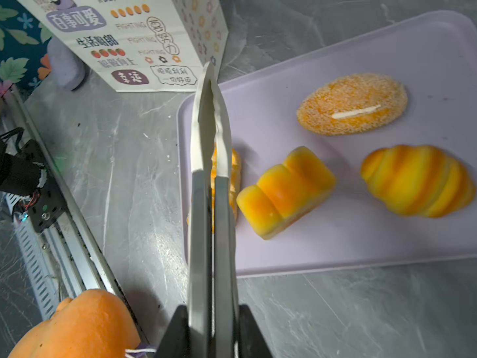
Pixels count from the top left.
max dimension of the loaf at [285, 193]	89mm
the lilac tray at [427, 239] distance to camera	227mm
